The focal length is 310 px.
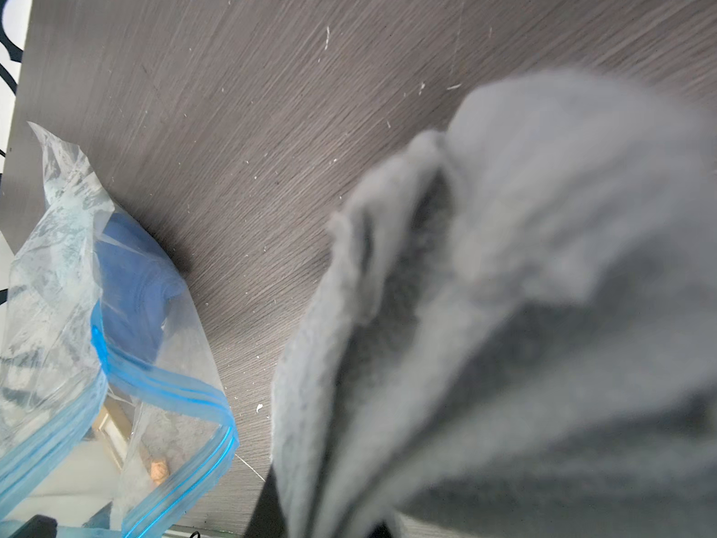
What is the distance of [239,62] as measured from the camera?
230 millimetres

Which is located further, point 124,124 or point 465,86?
point 124,124

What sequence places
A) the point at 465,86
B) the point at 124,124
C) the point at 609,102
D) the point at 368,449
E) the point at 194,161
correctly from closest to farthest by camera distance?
the point at 368,449 < the point at 609,102 < the point at 465,86 < the point at 194,161 < the point at 124,124

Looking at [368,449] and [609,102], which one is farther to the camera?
[609,102]

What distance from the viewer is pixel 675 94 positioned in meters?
0.150

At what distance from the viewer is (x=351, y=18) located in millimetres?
191

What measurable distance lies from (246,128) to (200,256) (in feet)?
0.465

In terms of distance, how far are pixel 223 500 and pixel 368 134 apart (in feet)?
1.754

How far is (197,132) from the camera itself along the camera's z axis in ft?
0.875

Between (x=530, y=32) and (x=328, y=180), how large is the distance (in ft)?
0.437

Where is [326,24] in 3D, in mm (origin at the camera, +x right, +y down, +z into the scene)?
(-22, -147, 197)

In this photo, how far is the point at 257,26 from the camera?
216 mm

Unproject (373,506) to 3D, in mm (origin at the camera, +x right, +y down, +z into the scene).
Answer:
(3, 51, 71)

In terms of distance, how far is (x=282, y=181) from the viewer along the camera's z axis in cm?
24.4

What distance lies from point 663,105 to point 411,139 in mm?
110

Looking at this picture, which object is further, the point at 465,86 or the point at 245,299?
the point at 245,299

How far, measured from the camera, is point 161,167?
0.987 ft

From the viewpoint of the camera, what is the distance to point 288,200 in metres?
0.247

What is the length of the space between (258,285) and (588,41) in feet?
0.873

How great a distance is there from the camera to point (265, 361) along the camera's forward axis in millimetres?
316

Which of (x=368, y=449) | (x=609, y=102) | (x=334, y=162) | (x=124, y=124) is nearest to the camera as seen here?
(x=368, y=449)

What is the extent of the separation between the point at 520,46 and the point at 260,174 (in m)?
0.187

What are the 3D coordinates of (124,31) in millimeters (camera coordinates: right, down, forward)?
(-227, -216, 270)
